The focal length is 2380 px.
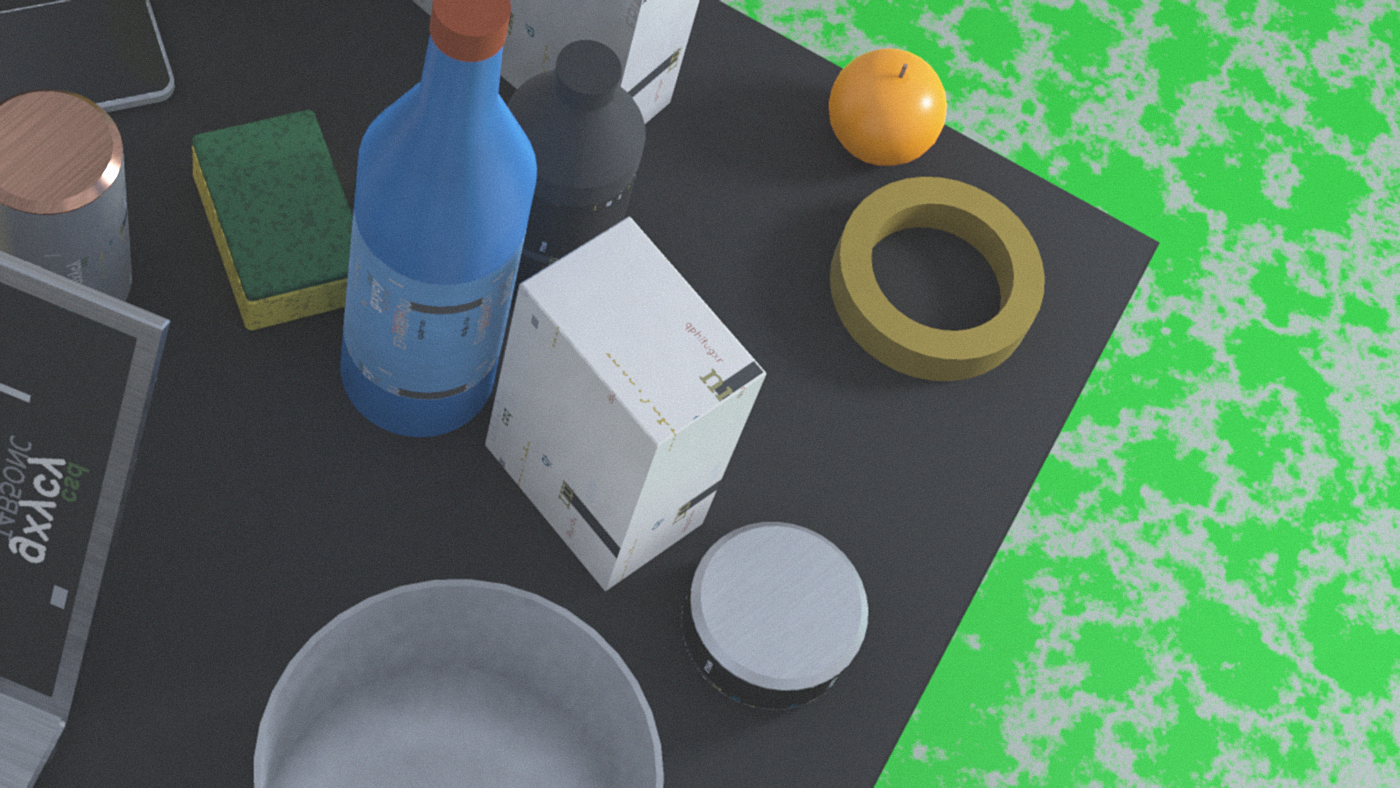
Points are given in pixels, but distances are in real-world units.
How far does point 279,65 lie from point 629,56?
0.655ft

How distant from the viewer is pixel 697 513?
1140mm

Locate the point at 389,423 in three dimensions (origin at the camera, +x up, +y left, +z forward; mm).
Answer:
(-14, 150, 1150)

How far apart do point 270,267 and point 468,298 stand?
14.8cm

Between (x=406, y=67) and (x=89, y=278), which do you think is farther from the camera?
(x=406, y=67)

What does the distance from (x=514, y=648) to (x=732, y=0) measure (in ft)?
3.809

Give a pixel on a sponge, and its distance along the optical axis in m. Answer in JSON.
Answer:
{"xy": [276, 216], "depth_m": 1.160}

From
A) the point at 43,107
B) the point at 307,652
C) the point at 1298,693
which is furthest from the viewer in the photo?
the point at 1298,693

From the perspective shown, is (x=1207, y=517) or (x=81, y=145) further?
(x=1207, y=517)

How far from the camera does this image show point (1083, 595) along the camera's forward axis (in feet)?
6.297

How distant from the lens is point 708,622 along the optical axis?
1102 millimetres

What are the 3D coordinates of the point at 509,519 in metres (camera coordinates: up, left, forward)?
(-0.061, 0.092, 1.147)

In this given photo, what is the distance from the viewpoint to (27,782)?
3.402ft

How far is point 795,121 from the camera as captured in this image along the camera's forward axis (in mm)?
1283

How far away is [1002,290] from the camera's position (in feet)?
4.108

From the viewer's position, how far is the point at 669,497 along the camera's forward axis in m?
1.079

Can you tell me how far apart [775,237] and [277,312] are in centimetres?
26.4

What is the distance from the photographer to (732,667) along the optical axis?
3.598 ft
